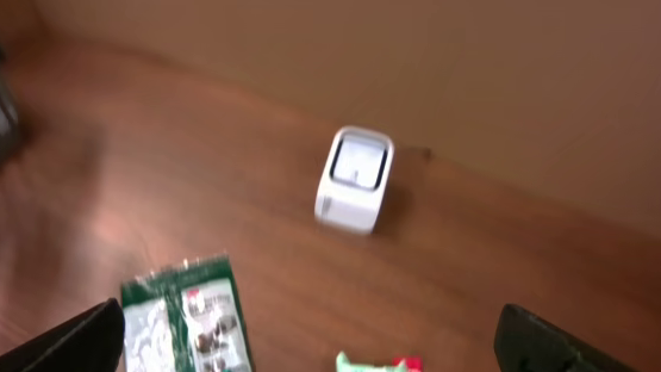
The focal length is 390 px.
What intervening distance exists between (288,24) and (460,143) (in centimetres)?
34.0

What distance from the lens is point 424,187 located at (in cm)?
64.0

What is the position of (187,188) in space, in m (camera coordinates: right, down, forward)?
(-0.221, 0.004, 0.585)

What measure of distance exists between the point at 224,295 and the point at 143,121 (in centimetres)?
37.5

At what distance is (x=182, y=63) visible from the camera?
30.37 inches

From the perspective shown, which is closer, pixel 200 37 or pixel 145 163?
pixel 145 163

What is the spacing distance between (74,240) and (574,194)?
747mm

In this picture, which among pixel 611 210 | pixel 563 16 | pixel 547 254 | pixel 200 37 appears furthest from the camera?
pixel 200 37

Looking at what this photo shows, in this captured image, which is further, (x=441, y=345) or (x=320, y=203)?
(x=320, y=203)

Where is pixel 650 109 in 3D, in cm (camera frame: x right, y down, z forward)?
(39.9, -9.6, 49.9)

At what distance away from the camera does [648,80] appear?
47.9 cm

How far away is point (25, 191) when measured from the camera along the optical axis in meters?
0.548

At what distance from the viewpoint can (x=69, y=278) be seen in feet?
1.551

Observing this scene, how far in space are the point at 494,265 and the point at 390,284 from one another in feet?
0.522

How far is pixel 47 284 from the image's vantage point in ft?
1.521

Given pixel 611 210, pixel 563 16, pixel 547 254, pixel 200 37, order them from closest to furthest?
pixel 563 16 < pixel 547 254 < pixel 611 210 < pixel 200 37

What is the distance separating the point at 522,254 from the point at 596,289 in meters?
0.102

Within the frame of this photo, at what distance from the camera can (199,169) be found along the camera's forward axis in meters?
0.612

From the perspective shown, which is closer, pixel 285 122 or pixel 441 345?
pixel 441 345

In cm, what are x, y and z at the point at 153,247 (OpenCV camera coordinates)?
(-24.3, 8.4, 51.5)

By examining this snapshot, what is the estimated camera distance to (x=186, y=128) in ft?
2.200

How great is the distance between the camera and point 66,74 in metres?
0.735

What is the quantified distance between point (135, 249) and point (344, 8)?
0.451 meters
